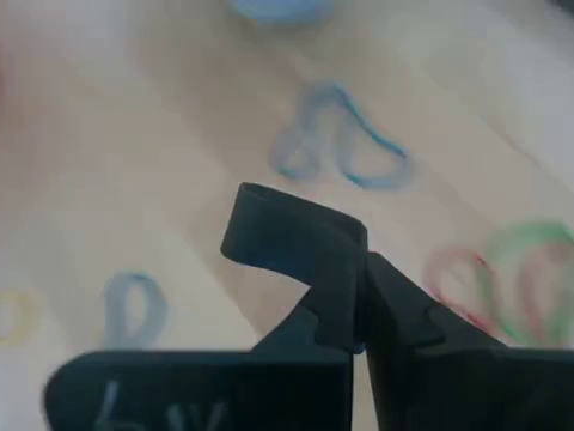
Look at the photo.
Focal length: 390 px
the spot at pixel (366, 24) farther than the spot at pixel (337, 304) by (centimetres) = 20
point-to-point distance the spot at pixel (337, 304)–the spot at pixel (394, 176) (centimetres) = 18
measured depth of the spot at pixel (325, 34) (centimetres) = 28
Euclidean distance the spot at pixel (231, 143) to the spot at pixel (325, 34) (centimetres) = 11
the spot at pixel (14, 381) range from camera (centimetres) = 24
range to the spot at pixel (394, 176) (centimetres) = 24
